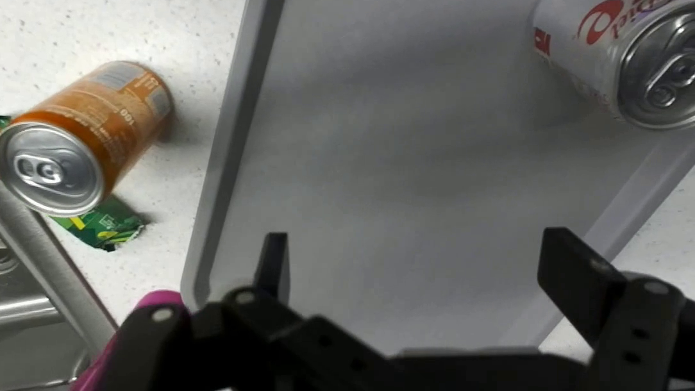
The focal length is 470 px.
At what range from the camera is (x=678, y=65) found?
20.2cm

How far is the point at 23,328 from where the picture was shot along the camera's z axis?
0.52 metres

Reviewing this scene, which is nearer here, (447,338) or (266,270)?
(266,270)

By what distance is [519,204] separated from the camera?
0.36 m

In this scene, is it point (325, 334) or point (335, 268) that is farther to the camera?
point (335, 268)

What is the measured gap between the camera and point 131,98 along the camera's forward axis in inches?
10.37

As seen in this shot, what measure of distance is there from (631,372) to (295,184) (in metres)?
0.28

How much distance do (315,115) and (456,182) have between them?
114mm

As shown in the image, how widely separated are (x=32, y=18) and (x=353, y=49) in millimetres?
204

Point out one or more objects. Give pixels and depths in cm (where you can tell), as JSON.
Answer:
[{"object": "orange can", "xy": [99, 127], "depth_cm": 22.9}, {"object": "magenta cup", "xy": [99, 368]}, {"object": "green snack wrapper", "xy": [108, 224], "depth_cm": 33.4}, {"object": "grey tray", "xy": [386, 157], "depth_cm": 33.8}]

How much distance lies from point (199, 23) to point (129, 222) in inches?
6.16

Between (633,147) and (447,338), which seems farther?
(447,338)

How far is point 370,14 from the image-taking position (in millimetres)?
289

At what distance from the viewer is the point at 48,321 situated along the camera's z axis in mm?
514

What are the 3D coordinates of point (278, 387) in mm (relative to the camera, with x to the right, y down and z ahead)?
(-14, 40, 97)

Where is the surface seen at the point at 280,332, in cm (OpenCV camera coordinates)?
(-1.4, 2.8, 9.5)

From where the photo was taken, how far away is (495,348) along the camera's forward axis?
0.44m

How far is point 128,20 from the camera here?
0.29 m
